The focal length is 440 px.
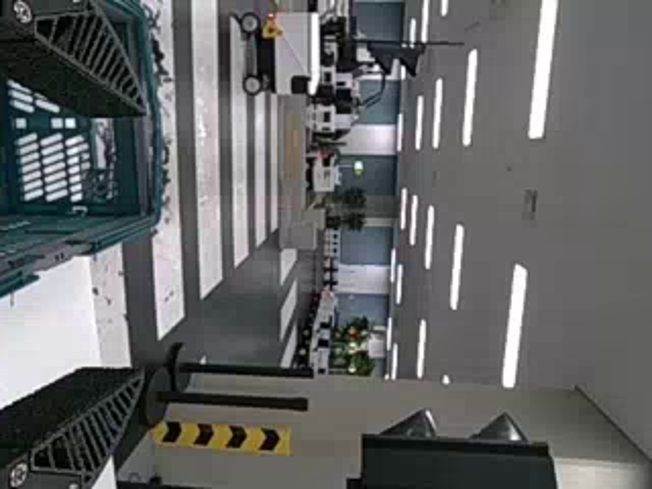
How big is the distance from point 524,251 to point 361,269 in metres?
9.303

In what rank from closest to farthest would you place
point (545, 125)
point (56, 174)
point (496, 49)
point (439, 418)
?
point (56, 174) → point (439, 418) → point (545, 125) → point (496, 49)

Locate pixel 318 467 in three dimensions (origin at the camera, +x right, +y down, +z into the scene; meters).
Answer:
(-0.041, 1.242, 2.451)

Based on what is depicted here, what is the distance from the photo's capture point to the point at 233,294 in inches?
163.11

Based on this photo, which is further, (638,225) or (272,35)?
(272,35)

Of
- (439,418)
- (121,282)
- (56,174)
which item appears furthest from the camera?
(439,418)

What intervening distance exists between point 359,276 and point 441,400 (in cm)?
1048.2

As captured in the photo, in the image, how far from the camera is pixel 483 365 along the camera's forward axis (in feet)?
16.720

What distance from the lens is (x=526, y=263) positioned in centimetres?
402.5

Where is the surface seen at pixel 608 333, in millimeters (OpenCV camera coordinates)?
(1737, 547, 2770)

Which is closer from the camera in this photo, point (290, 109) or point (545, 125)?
point (545, 125)

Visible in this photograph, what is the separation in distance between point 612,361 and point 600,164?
1.252 metres

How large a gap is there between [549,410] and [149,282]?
253.9cm

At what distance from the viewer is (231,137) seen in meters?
3.884

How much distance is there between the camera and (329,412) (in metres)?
2.703

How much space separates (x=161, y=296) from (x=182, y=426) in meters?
0.754

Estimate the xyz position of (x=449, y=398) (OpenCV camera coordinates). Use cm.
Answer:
(80.3, 100.7, 291.7)

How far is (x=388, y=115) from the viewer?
1252.2 centimetres

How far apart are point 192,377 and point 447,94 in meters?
6.468

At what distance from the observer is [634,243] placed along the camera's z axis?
2.542 meters

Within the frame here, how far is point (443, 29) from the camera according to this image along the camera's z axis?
25.846ft

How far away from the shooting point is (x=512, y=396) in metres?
2.980

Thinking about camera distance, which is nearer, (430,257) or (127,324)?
(127,324)
